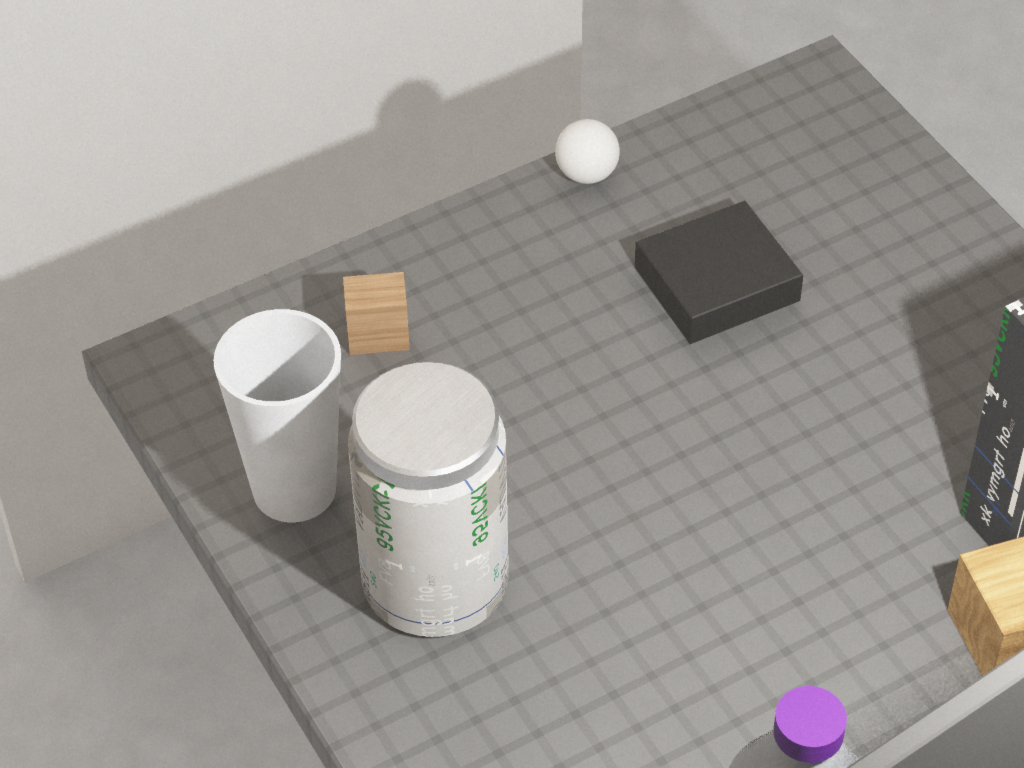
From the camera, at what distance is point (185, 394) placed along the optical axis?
55.77 inches

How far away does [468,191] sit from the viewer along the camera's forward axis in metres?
1.519

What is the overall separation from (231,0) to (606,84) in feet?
2.594

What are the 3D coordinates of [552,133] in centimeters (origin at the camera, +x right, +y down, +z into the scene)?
(3.4, -21.2, 206.6)

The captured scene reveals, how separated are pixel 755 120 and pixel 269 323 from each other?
40.2 centimetres

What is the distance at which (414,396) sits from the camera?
1.227 meters

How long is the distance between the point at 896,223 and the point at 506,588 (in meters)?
0.364

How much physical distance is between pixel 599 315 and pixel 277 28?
483mm

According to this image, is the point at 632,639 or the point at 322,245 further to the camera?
the point at 322,245

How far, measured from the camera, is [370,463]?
120.9 centimetres

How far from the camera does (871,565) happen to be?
4.377ft

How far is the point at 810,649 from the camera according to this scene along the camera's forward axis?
130.0 cm

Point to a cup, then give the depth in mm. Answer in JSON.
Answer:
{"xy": [288, 430], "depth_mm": 1282}

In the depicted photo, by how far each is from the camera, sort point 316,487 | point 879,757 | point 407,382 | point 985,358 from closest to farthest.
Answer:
point 879,757 → point 407,382 → point 316,487 → point 985,358

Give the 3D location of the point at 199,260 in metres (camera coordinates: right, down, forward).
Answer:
(-0.249, -0.098, 1.946)

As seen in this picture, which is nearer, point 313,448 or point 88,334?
point 313,448

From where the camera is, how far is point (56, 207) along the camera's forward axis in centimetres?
182.4

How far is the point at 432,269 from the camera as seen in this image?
1.477 m

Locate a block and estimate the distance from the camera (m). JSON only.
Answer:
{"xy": [376, 313], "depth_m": 1.409}
